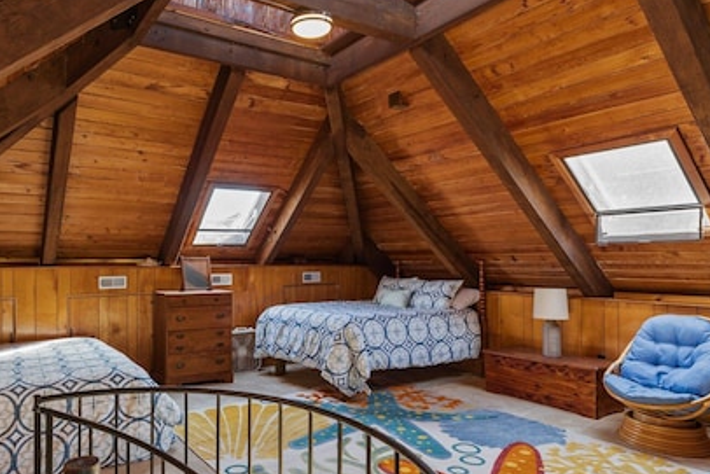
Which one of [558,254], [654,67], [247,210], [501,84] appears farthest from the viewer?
[247,210]

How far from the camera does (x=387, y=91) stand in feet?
14.9

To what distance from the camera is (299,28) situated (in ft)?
10.4

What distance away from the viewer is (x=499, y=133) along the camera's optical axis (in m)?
4.11

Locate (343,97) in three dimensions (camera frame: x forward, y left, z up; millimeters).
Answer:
(4856, 129, 1240)

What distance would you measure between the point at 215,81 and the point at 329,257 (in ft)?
10.7

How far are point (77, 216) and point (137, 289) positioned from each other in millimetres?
988

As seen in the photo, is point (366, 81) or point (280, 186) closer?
point (366, 81)

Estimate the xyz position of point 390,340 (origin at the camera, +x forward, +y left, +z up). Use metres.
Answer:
(4.89, -0.30, -0.94)

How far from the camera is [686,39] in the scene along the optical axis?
2.88 meters

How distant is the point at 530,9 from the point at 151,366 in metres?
4.44

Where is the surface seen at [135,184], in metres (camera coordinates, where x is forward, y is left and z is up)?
(4.55, 1.97, 0.47)

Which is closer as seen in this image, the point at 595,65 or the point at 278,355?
the point at 595,65

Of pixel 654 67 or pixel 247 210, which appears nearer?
pixel 654 67

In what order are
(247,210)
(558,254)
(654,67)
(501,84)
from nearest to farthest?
(654,67) → (501,84) → (558,254) → (247,210)

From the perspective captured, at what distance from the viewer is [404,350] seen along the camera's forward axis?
195 inches

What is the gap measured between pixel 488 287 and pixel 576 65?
2836 millimetres

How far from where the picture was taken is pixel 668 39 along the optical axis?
2.94m

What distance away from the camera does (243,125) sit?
4.67 meters

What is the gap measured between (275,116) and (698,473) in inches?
155

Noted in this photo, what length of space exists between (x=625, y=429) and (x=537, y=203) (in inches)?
67.6

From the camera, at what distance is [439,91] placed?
390cm

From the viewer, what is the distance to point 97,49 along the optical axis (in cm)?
304
